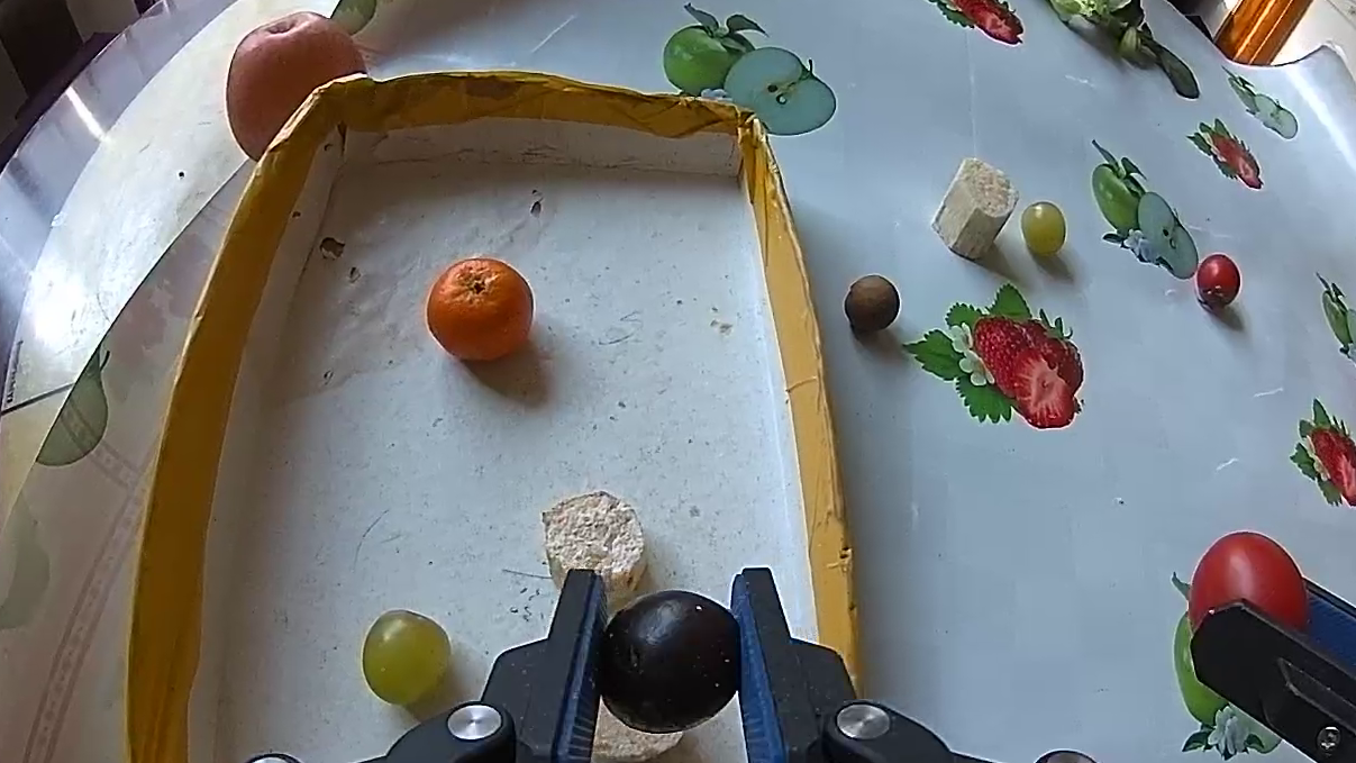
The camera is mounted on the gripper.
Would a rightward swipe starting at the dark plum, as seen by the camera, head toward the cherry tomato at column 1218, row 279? Yes
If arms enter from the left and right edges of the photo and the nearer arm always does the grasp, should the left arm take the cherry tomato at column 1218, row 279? No
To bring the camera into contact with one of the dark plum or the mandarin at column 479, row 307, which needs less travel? The dark plum
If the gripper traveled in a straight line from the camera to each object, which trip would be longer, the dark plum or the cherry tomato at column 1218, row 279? The cherry tomato
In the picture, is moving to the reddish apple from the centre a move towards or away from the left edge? Towards
